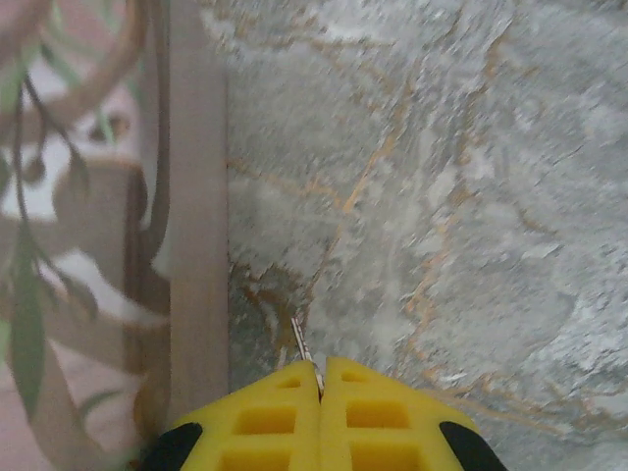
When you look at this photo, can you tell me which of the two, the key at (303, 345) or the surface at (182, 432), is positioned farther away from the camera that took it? the key at (303, 345)
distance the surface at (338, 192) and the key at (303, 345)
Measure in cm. 5.8 cm
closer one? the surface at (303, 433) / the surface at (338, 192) the surface at (303, 433)
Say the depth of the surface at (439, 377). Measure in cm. 14.2 cm
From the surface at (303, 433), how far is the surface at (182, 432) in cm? 2.0 cm
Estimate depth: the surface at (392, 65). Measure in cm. 14.6 cm
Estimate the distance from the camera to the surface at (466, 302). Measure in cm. 14.3 cm
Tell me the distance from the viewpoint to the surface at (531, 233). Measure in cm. 14.5 cm
